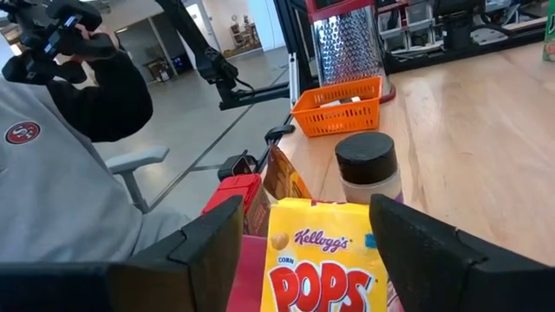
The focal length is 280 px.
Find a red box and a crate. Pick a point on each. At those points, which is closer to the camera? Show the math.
Red box: pixel (244, 185), depth ≈ 28.1 cm
Crate: pixel (348, 117), depth ≈ 46.2 cm
Comparison: 28.1 < 46.2
Closer: red box
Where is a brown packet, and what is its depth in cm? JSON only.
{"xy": [284, 183], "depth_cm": 20.7}
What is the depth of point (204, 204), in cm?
208.4
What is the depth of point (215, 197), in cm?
28.0
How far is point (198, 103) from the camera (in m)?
4.928
